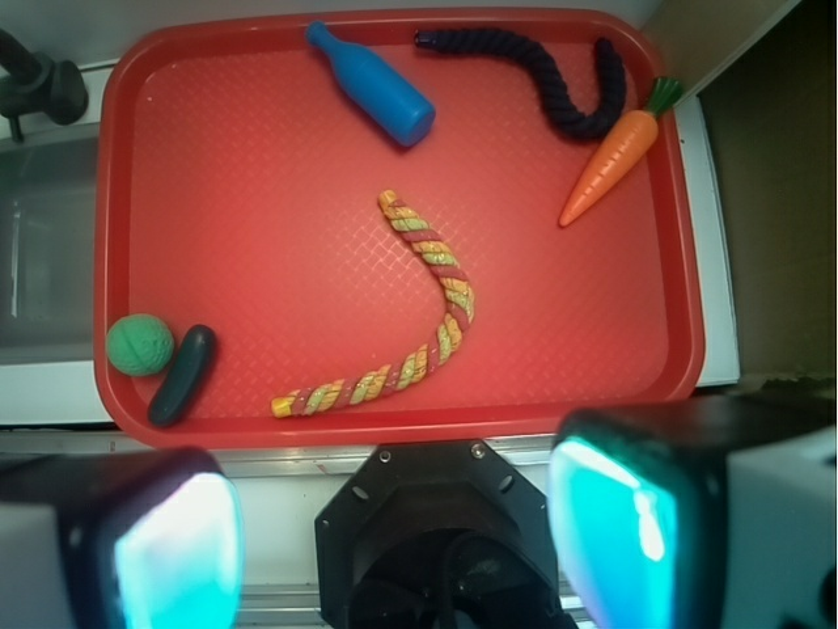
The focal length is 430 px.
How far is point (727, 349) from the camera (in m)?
0.315
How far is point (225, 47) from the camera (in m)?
0.310
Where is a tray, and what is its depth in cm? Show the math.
Pixel: (242, 171)
Edge pixels: (95, 240), (688, 212)
Size in pixels = √((688 - 95)² + (240 - 212)²) = 594 px
Physical size ≈ 42.2 cm
Distance from the camera = focal length · physical size / size in pixels = 430 · 42.2 / 594 = 30.5 cm
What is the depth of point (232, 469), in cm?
29.9
